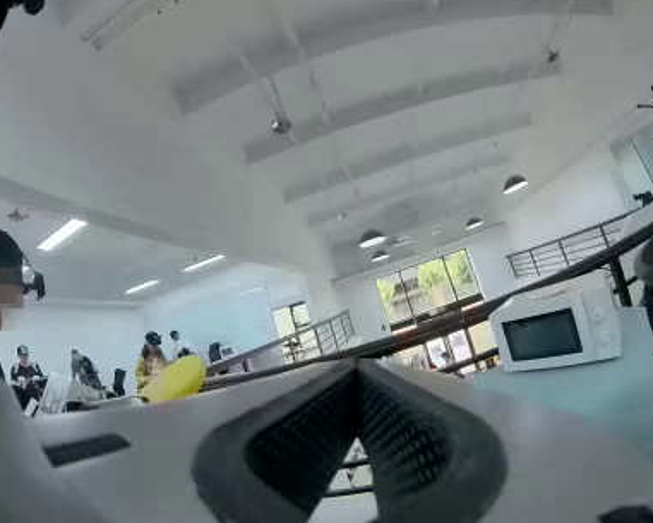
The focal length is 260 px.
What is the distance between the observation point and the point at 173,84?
82.23 inches

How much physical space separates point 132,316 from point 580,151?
11129 millimetres

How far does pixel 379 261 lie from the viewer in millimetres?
7019

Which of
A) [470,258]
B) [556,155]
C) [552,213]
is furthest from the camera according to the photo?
[470,258]

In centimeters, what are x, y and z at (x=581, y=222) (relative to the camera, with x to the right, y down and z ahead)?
(519.2, -66.1, 377.1)

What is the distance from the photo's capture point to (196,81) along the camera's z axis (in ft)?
7.002

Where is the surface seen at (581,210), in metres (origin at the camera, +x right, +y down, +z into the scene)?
(5.103, -0.896, 3.671)

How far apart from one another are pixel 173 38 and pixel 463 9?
9.252 feet

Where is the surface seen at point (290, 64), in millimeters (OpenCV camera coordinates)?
(-402, -1874, 2085)

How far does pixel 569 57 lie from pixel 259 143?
5220 millimetres

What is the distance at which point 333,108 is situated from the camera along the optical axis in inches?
125.34

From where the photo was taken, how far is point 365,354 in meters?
1.160

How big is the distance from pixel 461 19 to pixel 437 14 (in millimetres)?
264

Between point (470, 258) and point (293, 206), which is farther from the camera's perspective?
point (470, 258)

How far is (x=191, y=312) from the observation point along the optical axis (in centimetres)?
637.8

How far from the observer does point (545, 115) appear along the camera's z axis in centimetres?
360.8

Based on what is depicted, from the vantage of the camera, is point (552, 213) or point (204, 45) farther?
point (552, 213)

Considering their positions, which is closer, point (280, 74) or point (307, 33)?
point (307, 33)

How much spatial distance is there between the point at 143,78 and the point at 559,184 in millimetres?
7117

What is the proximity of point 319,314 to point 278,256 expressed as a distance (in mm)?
2160

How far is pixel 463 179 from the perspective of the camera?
5727 millimetres

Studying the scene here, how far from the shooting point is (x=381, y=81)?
9.249 ft

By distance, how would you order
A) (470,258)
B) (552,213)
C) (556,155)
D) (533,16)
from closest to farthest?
(533,16) → (556,155) → (552,213) → (470,258)
